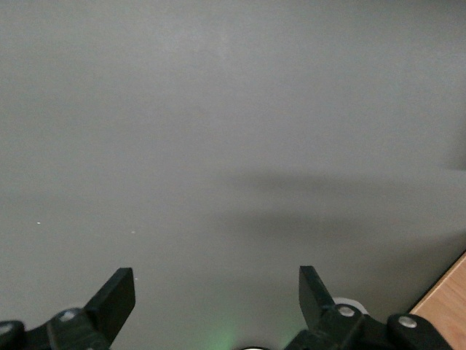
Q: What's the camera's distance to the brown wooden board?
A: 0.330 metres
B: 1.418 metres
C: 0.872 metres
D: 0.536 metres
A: D
